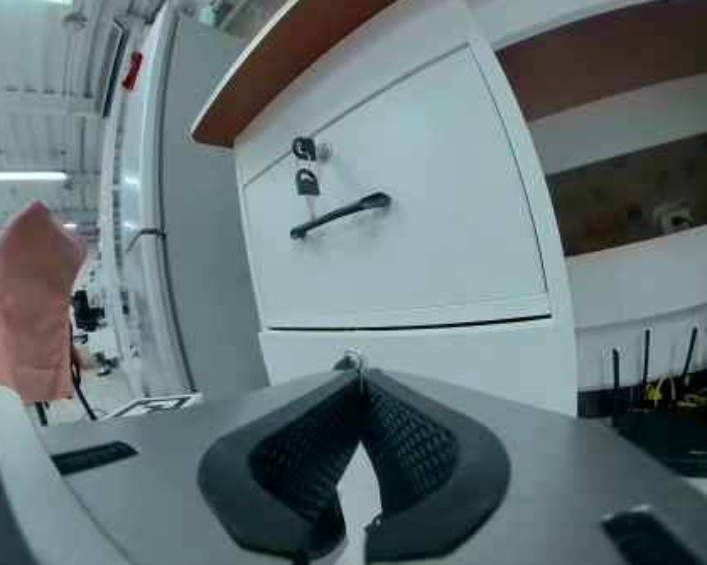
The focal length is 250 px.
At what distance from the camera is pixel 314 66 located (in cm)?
19.1

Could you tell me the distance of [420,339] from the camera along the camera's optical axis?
0.573ft

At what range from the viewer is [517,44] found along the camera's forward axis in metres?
0.111

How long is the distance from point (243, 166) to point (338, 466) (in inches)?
12.66

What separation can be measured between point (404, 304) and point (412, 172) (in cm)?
9.5

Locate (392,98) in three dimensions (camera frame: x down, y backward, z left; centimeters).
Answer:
(-13.3, -15.4, -2.7)

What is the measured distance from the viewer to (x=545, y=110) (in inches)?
12.62

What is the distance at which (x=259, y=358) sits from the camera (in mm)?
676

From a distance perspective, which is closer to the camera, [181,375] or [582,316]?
[582,316]

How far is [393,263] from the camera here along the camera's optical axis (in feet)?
0.602

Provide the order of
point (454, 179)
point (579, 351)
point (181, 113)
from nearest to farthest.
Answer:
point (454, 179) < point (579, 351) < point (181, 113)

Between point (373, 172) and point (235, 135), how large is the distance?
0.232m

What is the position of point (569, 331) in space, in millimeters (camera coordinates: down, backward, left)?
(32, -117, -120)

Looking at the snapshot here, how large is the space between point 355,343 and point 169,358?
20.13 inches

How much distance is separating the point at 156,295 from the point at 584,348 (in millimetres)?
934

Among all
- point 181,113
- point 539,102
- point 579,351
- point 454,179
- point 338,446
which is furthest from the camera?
point 181,113

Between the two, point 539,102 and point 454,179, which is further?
point 539,102

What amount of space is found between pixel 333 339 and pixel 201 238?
20.74 inches

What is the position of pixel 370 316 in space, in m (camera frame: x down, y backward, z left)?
(0.027, -0.205, -0.013)

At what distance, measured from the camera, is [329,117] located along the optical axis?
0.628 feet

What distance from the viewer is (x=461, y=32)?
0.364 feet

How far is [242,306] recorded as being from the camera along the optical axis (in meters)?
0.657

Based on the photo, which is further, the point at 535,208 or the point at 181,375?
the point at 181,375
